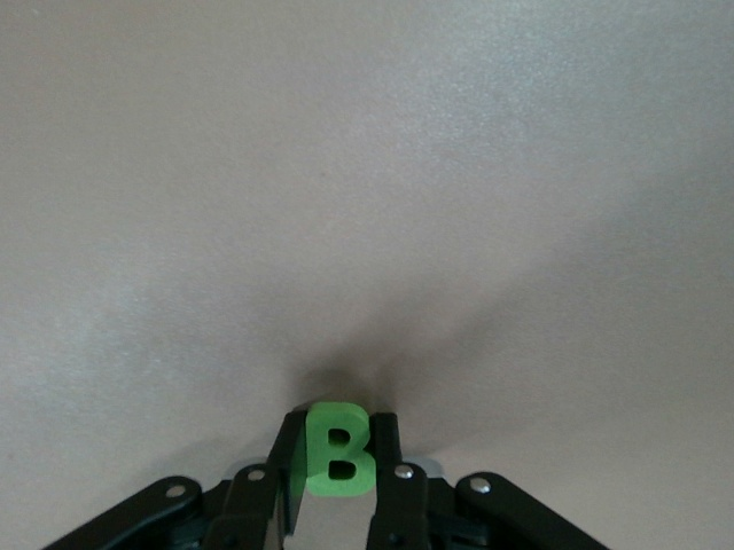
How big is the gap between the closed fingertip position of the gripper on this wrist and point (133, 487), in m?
0.080

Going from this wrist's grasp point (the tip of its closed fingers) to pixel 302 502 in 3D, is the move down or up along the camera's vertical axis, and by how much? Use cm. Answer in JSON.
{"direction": "down", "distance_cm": 2.4}

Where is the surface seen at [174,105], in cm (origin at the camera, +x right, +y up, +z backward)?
(-6.5, 5.7, -14.7)

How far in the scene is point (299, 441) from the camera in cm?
14.1

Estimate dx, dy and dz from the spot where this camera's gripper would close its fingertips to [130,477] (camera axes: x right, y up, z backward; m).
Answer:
(-0.079, -0.015, 0.000)

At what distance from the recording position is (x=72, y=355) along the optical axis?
15.9 cm

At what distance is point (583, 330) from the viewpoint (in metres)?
0.151

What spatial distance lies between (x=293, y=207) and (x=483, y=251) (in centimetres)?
6.6

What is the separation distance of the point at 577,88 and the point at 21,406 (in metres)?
0.224

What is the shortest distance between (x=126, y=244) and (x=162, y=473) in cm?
8.5

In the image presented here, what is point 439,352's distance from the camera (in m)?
0.154

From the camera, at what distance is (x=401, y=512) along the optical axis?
0.095 m

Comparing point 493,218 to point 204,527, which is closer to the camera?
point 204,527

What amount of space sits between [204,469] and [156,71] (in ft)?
0.461

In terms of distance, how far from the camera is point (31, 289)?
0.156m

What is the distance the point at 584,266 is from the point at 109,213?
0.535 feet

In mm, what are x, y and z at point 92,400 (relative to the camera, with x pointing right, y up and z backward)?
(-101, -45, -161)

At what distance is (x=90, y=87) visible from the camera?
0.483 feet

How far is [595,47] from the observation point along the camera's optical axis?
0.459ft

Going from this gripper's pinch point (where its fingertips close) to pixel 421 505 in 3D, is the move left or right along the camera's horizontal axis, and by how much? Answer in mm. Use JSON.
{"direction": "right", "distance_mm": 23}

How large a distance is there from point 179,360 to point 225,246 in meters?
0.044

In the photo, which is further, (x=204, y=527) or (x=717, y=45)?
(x=717, y=45)

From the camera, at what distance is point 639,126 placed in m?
0.143

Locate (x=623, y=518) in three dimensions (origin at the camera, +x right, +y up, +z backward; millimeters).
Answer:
(92, -88, -160)
